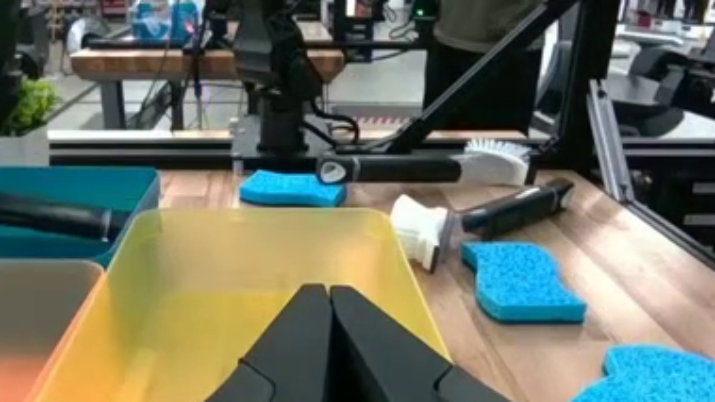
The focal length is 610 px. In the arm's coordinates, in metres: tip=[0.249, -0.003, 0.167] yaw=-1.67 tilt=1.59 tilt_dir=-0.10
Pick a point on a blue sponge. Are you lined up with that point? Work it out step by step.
Blue sponge: at (672, 397)
Where the gripper would land if lowered straight down: below the image
Offset right in the image ≈ 0.219 m
Offset up in the image ≈ 0.202 m
Image right, in the arm's axes = (cos(yaw), sin(yaw)) = (cos(-1.67), sin(-1.67)) = (-0.099, -0.995)
Image up, in the arm's axes = (-sin(yaw), cos(yaw)) = (0.995, -0.099)
Move = offset right * image right + offset up * image up = 0.219 * (-0.099, -0.995) + 0.202 * (0.995, -0.099) = (0.179, -0.238) m
Target = tip + move = (0.249, -0.003) + (0.179, -0.238) = (0.428, -0.241) m
Length of the move = sqrt(0.179^2 + (-0.238)^2) = 0.298 m
Lined up (within 0.02 m)? 0.298 >= 0.02, so no
